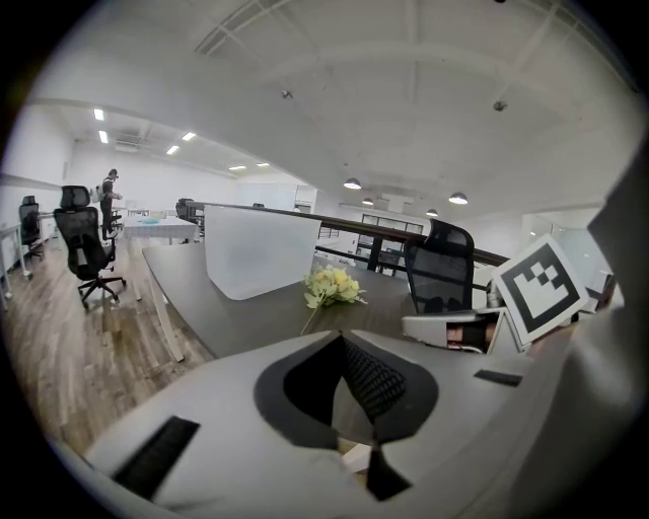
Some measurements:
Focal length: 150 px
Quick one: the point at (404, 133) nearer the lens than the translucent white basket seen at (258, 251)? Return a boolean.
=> false
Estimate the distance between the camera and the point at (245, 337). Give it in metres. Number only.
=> 0.25
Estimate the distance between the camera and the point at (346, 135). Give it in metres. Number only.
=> 3.44
